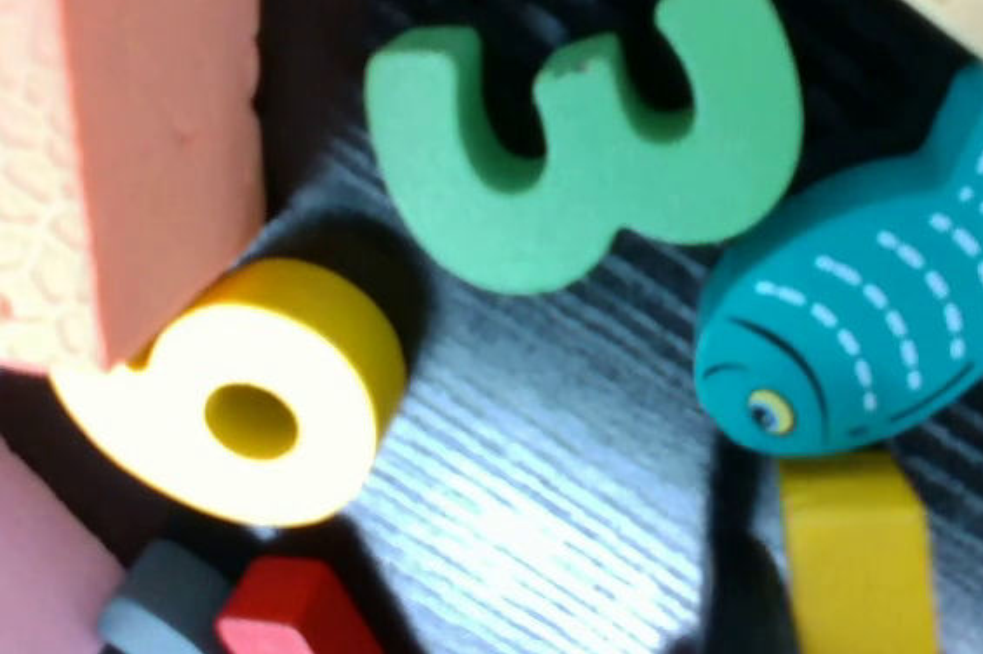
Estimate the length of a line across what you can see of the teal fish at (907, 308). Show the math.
True span: about 2.2 cm
Edge pixels: (816, 186), (966, 388)
Apparent span = sqrt((966 - 816)^2 + (388 - 186)^2) = 252 px
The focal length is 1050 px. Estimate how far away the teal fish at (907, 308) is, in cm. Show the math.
Distance = focal length * true span / apparent span = 1050 * 2.2 / 252 = 9.2 cm
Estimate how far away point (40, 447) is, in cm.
12.2
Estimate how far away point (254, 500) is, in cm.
10.8
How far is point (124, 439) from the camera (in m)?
0.11
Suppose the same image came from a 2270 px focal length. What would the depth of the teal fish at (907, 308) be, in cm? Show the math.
Distance = focal length * true span / apparent span = 2270 * 2.2 / 252 = 19.8 cm
